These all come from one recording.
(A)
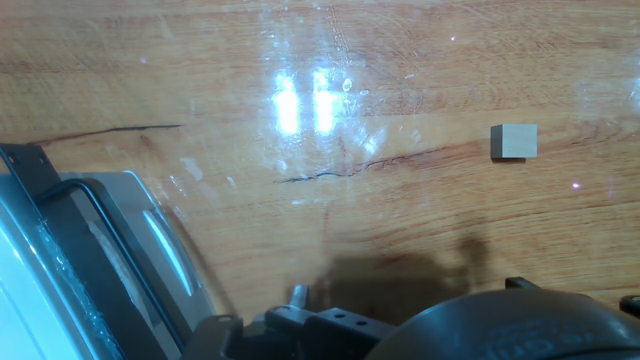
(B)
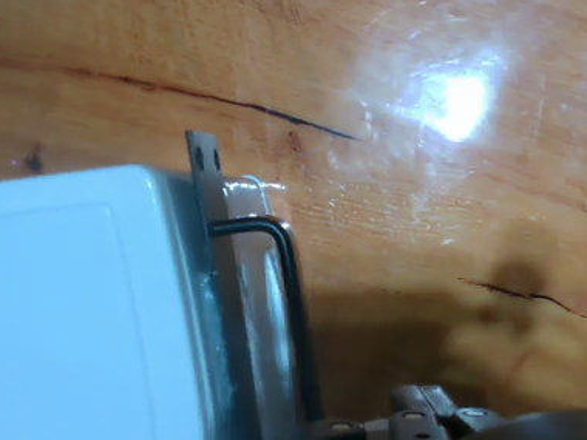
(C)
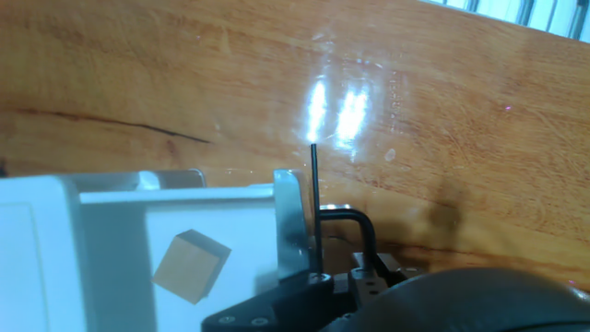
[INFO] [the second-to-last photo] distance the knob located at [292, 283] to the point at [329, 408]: 19 cm
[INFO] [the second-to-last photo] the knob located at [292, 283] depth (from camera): 25 cm
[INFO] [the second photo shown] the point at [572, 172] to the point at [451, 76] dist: 9 cm
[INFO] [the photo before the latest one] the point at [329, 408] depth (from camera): 42 cm
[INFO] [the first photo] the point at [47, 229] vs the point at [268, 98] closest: the point at [47, 229]
